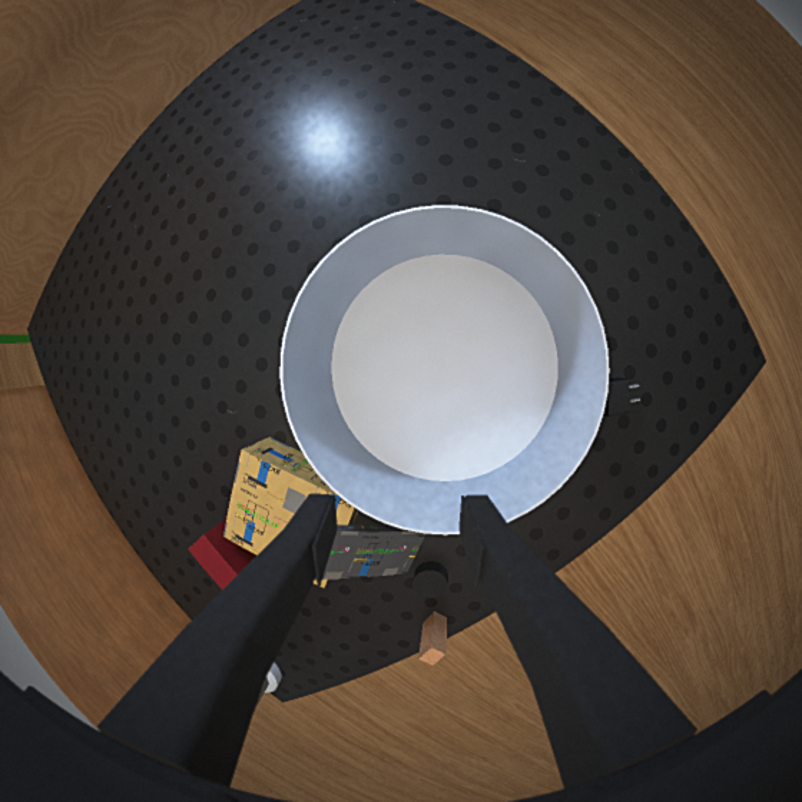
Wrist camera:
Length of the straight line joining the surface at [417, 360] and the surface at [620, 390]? 178 mm
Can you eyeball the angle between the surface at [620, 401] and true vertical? 90°
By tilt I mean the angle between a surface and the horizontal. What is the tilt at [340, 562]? 41°
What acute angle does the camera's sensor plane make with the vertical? 80°
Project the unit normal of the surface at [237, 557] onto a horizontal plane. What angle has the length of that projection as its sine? 90°
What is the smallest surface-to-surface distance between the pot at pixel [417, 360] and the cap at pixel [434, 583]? 87 mm
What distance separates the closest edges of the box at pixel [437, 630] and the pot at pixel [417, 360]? 151 mm
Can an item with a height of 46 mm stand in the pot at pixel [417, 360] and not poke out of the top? Yes
